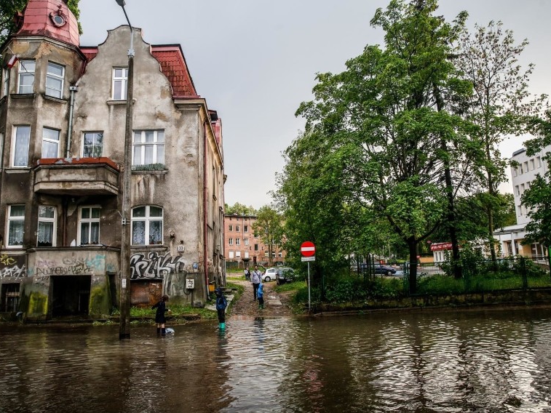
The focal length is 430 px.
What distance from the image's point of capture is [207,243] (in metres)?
23.0

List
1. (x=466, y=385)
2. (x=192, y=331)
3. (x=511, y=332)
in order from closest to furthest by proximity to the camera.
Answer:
(x=466, y=385) < (x=511, y=332) < (x=192, y=331)

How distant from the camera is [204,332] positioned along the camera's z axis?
48.7 ft

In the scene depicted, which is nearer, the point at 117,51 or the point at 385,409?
the point at 385,409

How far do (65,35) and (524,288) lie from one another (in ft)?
84.9

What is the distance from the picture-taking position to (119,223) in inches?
819

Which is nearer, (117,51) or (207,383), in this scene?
(207,383)

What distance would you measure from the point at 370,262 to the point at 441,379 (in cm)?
1364

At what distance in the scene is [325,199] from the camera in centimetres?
2068

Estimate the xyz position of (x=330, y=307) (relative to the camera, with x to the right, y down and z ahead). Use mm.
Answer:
(2560, 4661, 19770)

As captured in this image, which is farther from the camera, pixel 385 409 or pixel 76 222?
pixel 76 222

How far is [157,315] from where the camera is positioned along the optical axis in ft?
48.2

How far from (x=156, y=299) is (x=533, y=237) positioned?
1813 cm

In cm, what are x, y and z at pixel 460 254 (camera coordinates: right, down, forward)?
(898, 235, 2074)

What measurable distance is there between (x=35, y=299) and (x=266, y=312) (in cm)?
1024

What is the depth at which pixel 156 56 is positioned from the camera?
22.9 meters

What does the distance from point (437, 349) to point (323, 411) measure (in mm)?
5453

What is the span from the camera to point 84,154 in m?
21.5

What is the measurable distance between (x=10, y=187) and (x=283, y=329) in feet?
47.9

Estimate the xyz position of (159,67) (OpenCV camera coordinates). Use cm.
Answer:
(-600, -715, 2211)

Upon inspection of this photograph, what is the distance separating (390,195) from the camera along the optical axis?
19.2 m

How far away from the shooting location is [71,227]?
20684 mm

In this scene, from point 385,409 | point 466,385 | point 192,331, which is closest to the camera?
point 385,409
